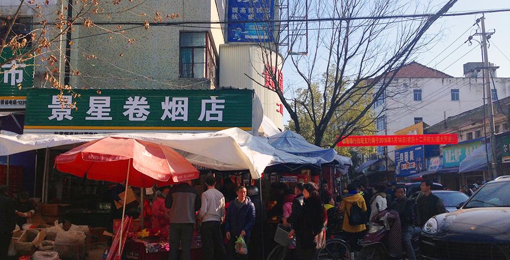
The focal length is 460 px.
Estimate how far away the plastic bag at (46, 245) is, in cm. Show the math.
Edges: (37, 246), (53, 246)
Actual span: about 31.9 cm
Span in the image = 53 - 37 = 16 px
Distance = focal length * actual span / span in the image = 460 * 31.9 / 16 = 917.1 cm
